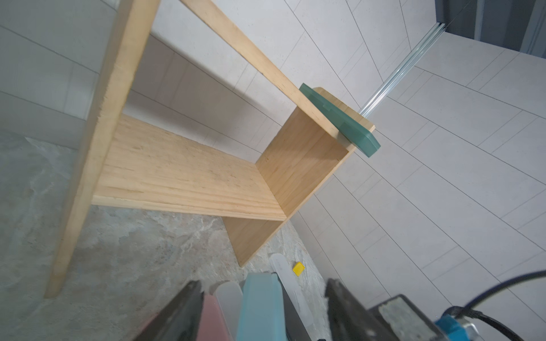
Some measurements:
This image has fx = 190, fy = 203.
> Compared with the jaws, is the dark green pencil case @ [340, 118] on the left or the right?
To center on the dark green pencil case @ [340, 118], the arm must translate right.
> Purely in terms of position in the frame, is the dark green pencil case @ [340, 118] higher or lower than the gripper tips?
In the frame, the dark green pencil case @ [340, 118] appears higher than the gripper tips.
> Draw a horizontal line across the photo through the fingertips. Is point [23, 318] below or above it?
In the photo, point [23, 318] is below the fingertips.
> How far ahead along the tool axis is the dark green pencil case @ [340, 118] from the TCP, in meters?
Looking down the gripper's axis, the fingertips are behind the dark green pencil case @ [340, 118] by 0.281 m.
